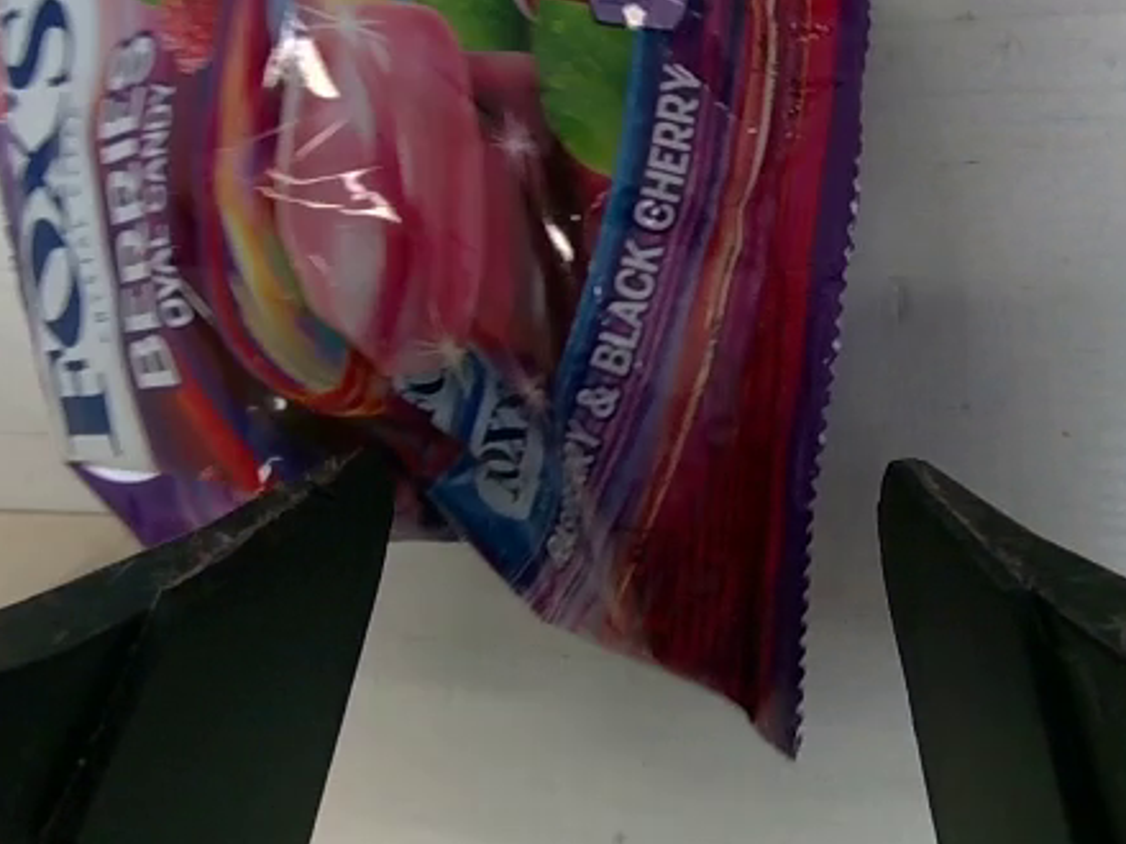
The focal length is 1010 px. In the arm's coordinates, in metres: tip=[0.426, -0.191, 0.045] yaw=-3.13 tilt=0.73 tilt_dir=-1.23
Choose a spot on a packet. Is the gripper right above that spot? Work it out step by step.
Packet: at (423, 129)
Going straight down, the gripper lands at: (627, 480)
Gap right in the picture: about -0.024 m
Gap up in the picture: about 0.051 m
Picture right, in the arm's axes = (cos(yaw), sin(yaw)) = (cos(-3.13), sin(-3.13)) = (-1.000, -0.012)
Picture up, in the arm's axes = (-sin(yaw), cos(yaw)) = (0.012, -1.000)
Move = gap right * picture right + gap up * picture up = -0.024 * (-1.000, -0.012) + 0.051 * (0.012, -1.000) = (0.025, -0.051) m
Goal = tip + move = (0.426, -0.191) + (0.025, -0.051) = (0.451, -0.242) m
Distance to move = sqrt(0.025^2 + (-0.051)^2) = 0.057 m
Lined up (within 0.02 m)? 0.057 >= 0.02, so no
